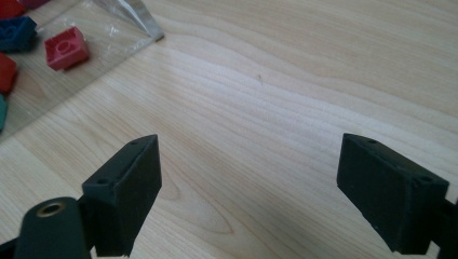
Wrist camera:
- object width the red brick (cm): 3
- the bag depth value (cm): 21
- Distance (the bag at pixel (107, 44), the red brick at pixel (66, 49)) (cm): 3
